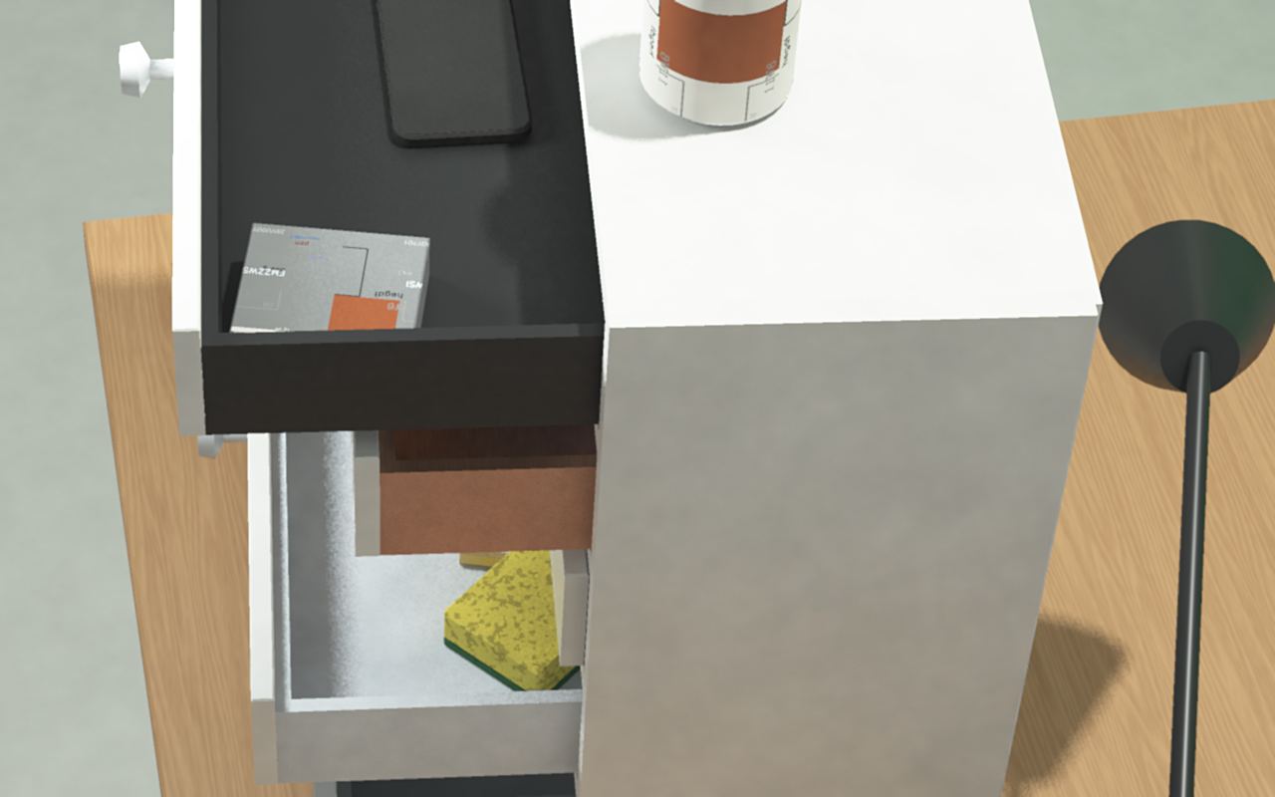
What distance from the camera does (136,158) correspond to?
3.673 metres

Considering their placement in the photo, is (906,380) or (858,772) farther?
(858,772)

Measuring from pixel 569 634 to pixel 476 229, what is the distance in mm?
208

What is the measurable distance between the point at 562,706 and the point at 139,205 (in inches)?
74.98

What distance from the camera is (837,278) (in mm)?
1608

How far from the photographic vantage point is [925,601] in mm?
1738

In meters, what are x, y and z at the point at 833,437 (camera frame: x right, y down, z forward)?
(0.091, 0.018, 1.645)

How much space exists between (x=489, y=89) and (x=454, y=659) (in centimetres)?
31.4

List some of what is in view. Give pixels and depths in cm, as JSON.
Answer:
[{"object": "box", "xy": [330, 280], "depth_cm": 167.7}]

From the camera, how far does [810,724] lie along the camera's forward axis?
1.803 meters

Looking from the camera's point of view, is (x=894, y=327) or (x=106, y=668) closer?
(x=894, y=327)

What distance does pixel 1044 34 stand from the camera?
3.881 metres

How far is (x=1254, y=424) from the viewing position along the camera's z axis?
2.198 m

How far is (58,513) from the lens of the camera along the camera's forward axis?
10.937ft

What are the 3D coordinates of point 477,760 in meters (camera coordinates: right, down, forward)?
(-0.083, 0.189, 1.842)

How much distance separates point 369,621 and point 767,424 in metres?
0.365

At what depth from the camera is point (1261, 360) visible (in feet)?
7.341

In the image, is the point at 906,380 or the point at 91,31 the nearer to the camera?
the point at 906,380
